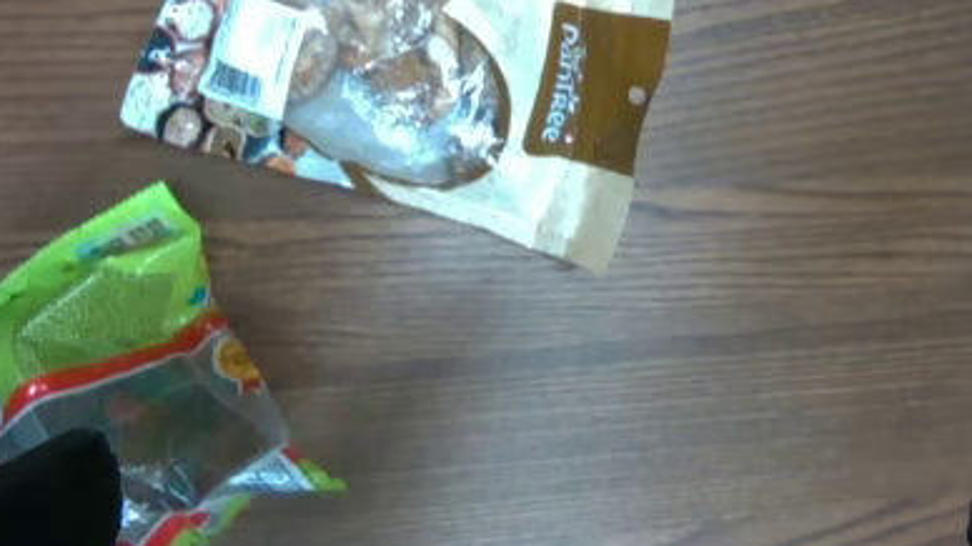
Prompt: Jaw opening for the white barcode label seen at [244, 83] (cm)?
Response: Around 3.5 cm.

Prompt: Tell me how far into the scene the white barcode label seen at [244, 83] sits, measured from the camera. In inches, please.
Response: Around 13.5 in.

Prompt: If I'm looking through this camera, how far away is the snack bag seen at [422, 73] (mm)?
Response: Around 355 mm.

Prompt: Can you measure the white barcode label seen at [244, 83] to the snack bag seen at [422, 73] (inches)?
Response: Around 2.9 in.

